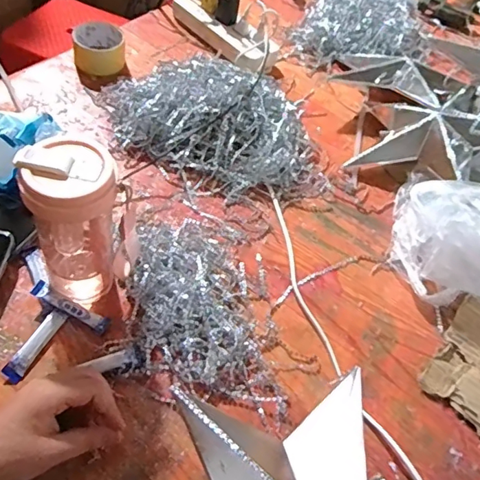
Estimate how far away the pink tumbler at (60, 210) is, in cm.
48.7
